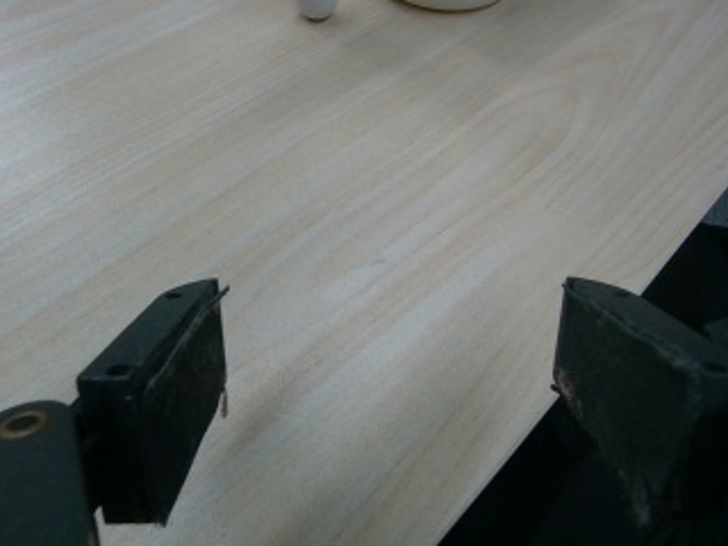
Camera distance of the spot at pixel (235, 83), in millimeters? 183 mm
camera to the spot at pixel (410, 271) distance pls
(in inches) 5.7 in
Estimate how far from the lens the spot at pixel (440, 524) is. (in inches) 4.4 in
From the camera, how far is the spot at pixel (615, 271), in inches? 5.9 in
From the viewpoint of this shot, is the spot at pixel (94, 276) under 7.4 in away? yes
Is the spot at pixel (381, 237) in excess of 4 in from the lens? yes
